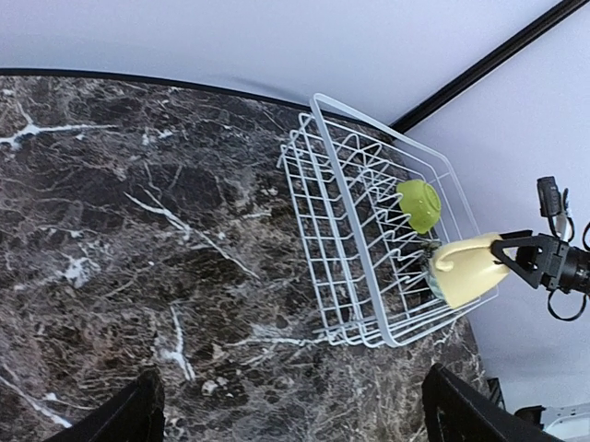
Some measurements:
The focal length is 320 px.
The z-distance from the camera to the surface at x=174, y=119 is 14.5 inches.
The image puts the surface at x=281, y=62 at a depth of 18.5 inches.
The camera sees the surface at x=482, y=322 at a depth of 26.1 inches.
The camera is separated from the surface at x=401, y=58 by 21.3 inches.
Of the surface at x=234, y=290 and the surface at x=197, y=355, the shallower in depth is the surface at x=197, y=355.
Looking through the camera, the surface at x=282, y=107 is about 20.6 inches away.
